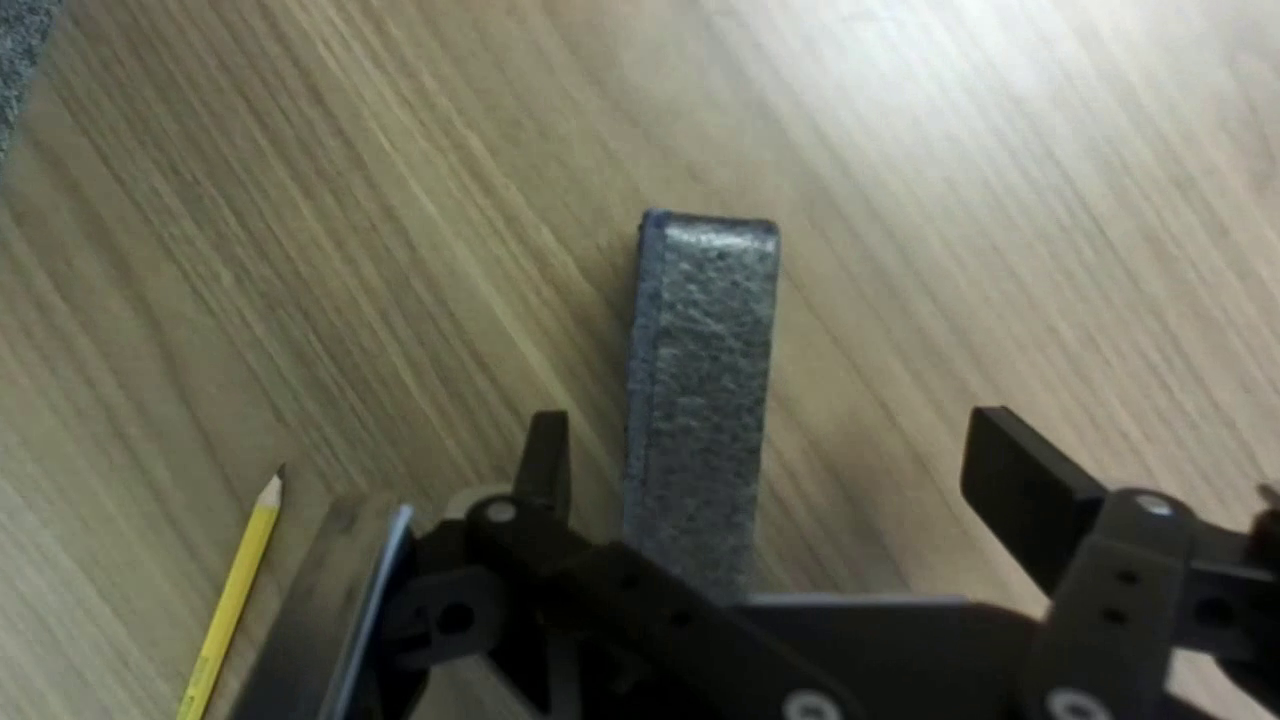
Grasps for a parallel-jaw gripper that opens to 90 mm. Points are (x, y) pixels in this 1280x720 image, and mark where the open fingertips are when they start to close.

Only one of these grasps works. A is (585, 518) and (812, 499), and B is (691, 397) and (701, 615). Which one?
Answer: A

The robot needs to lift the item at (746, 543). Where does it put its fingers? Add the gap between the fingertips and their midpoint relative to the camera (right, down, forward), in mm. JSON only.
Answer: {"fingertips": [[599, 381], [803, 391]], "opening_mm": 53, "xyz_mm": [14, 6, 189]}

